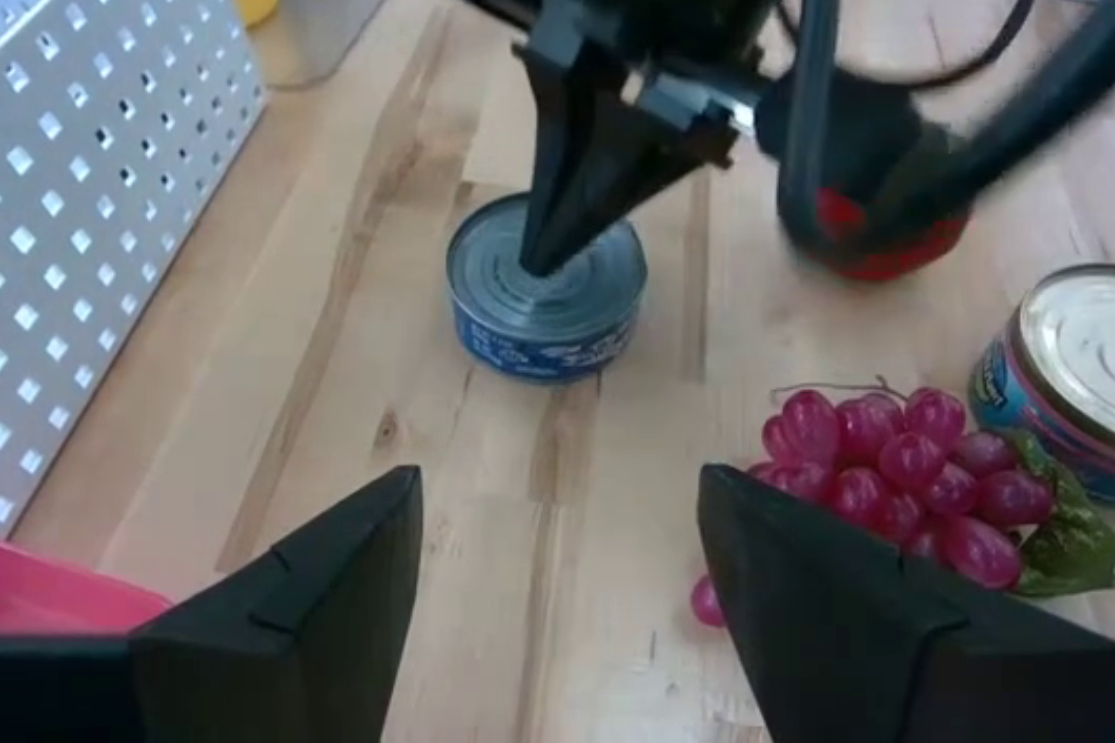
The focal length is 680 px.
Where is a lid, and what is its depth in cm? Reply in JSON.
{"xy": [1097, 310], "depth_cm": 25.2}
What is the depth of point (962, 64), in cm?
40.9
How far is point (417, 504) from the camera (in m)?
0.099
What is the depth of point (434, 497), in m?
0.263
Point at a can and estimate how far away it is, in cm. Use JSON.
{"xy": [541, 325], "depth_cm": 26.7}
